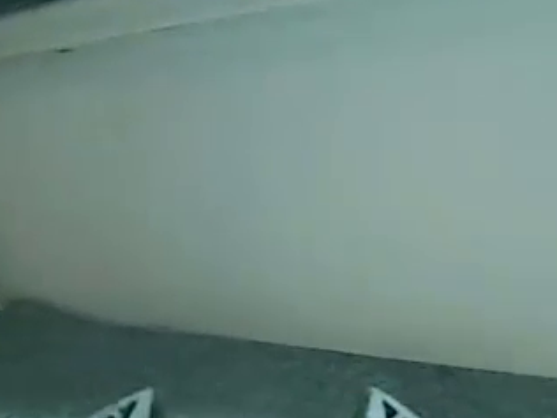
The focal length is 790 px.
The camera is separated from the white wall @ [432, 156] by 46.4 cm.
The range from the camera to the spot at [228, 27] is 49.9 cm.
Judging by eye, the spot at [281, 2] is 43.8 cm from the camera.
Relative to the camera, the spot at [275, 268] sits at a depth of 56.9 cm.
How much farther the spot at [304, 286] is than the spot at [527, 13] from the camera: 16.2 cm.
The camera sees the spot at [36, 196] at a depth of 68.7 cm.
